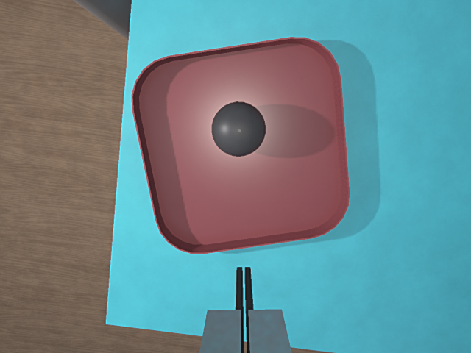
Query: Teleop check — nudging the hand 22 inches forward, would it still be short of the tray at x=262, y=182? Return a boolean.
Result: False
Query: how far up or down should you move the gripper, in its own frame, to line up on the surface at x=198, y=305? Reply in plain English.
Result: 7.8 inches down.
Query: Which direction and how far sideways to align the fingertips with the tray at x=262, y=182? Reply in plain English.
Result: Approximately 1.2 inches right.
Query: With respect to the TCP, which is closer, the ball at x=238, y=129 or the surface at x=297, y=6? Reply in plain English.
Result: It's the ball at x=238, y=129 that's closer.
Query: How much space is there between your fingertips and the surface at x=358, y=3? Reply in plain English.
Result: 16.0 inches.
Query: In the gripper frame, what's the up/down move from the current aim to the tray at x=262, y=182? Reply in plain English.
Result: Should be 0.3 inches up.
